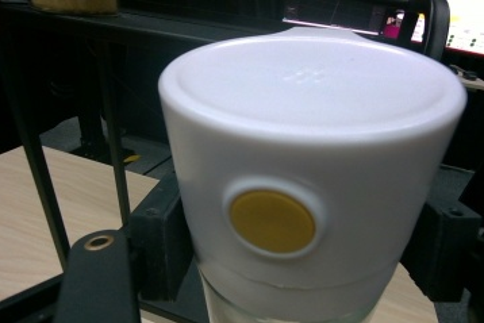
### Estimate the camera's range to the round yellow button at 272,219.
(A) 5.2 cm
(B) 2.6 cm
(A) 5.2 cm

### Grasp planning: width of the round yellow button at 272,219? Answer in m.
0.015 m.

